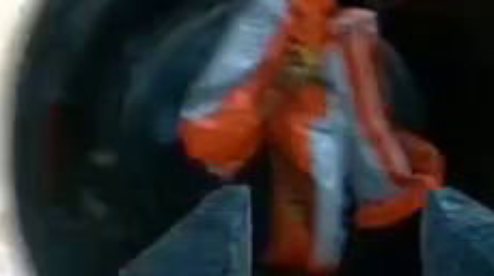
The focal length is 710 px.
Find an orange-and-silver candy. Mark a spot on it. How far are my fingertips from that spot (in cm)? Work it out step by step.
Where the fingertips would meet: at (354, 227), depth ~ 10.9 cm
Orange-and-silver candy: at (303, 141), depth ~ 23.9 cm
Forward = object depth - fingertip depth = 23.9 - 10.9 = 13.0 cm
Right of the fingertips ~ -0.5 cm
Down from the fingertips ~ -0.7 cm
Distance = sqrt(forward**2 + right**2 + down**2) = sqrt(13.0**2 + (-0.5)**2 + (-0.7)**2) = 13.0 cm
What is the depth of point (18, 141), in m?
0.144
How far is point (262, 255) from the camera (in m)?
0.256
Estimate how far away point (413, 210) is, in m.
0.245
